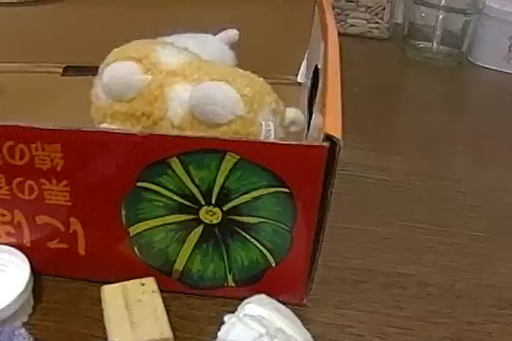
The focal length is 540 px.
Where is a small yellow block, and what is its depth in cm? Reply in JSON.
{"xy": [135, 319], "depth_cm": 17.7}
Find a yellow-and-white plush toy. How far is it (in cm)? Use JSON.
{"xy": [179, 82], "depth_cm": 25.3}
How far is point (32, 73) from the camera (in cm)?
38.0
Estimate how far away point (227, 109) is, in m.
0.240
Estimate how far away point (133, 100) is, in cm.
25.4
